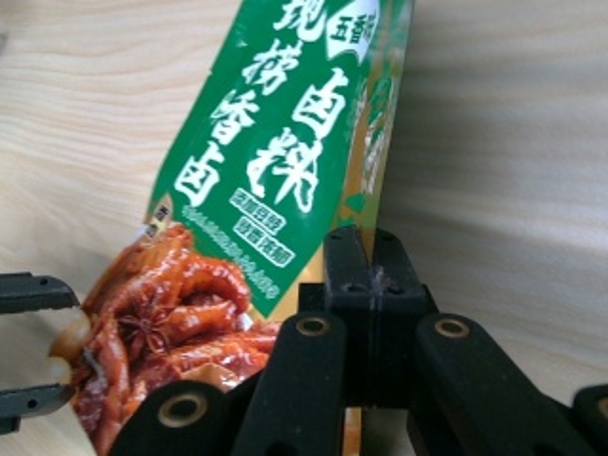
### Roughly how far is the spot at 16,145 from the packet located at 266,171 in the actual scene?
A: 0.240 m
B: 2.414 m
C: 1.118 m
D: 0.518 m
A: 0.240 m

### Using depth, how far is the spot at 569,265 from the spot at 230,137?
A: 0.041 m
B: 0.127 m
C: 0.072 m
B: 0.127 m

### I need to know which is nearer the camera, the spot at 569,265 or the spot at 230,137.
A: the spot at 569,265
B: the spot at 230,137
A: the spot at 569,265

### Is the camera more than 0.3 m away from the packet located at 266,171?
A: Yes
B: No
B: No

### What's the camera's distance to the spot at 413,227?
A: 0.083 m
B: 0.137 m
B: 0.137 m

### So how far away from us is the spot at 422,118 in this picture?
A: 0.078 m
B: 0.023 m
C: 0.042 m
D: 0.145 m
D: 0.145 m

### In this image, which is closer: the spot at 491,238 or the spot at 244,132?
A: the spot at 491,238
B: the spot at 244,132
A: the spot at 491,238

